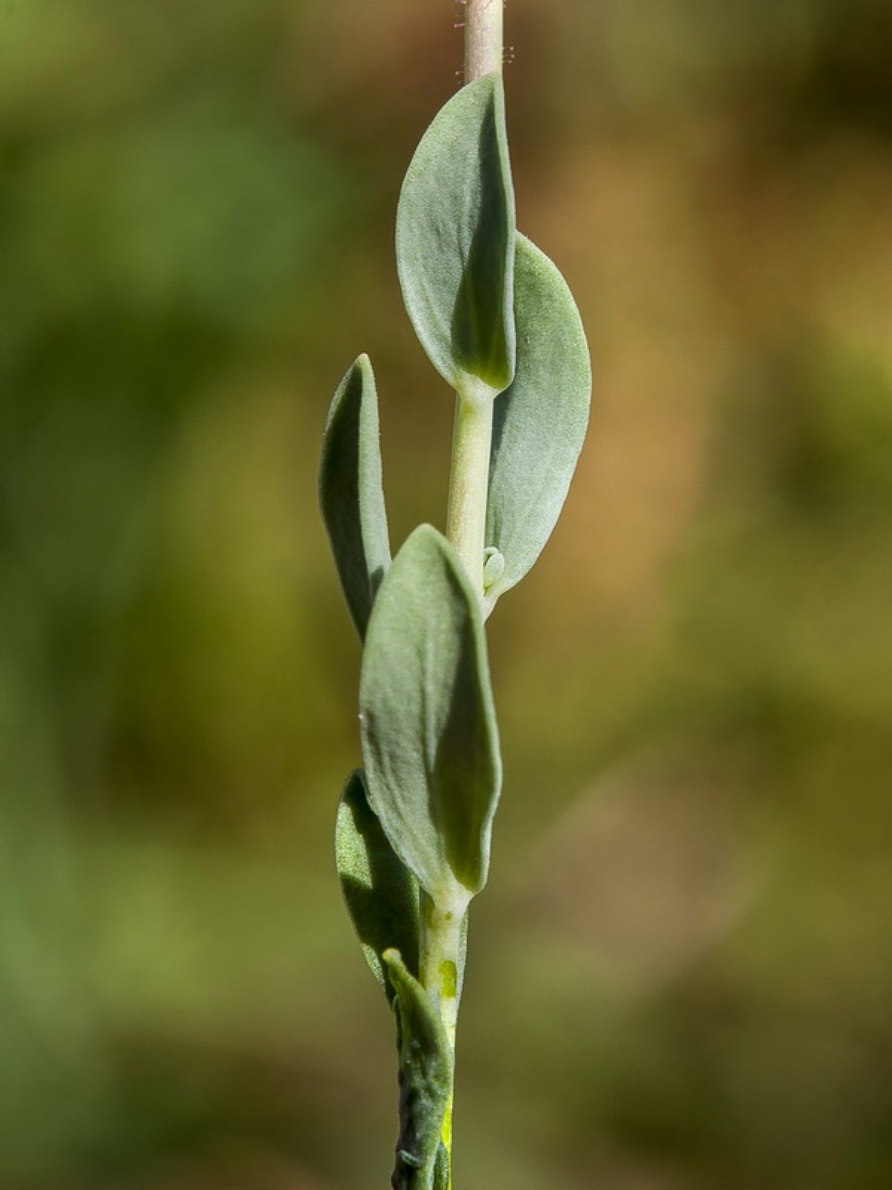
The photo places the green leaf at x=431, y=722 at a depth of 4 inches.
